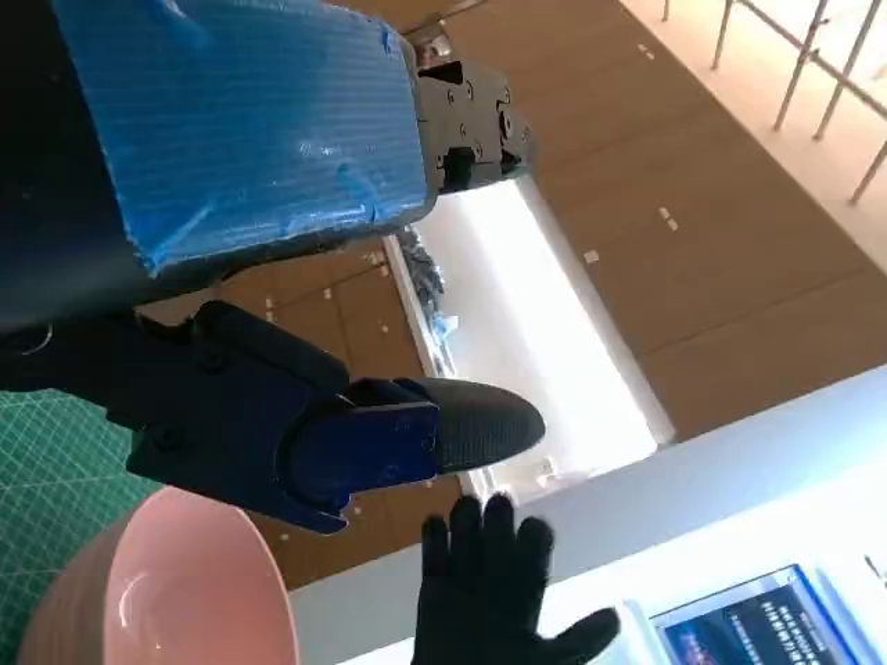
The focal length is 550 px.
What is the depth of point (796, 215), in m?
1.960
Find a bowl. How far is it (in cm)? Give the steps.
Location: (176, 585)
Edge pixels: (58, 576), (280, 576)
Span in the image = 280 − 58 = 222 px
Physical span ≈ 14.7 cm
Distance from the camera = focal length × physical span / span in the image = 550 × 14.7 / 222 = 36.4 cm
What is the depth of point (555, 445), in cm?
192.5
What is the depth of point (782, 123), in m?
2.576
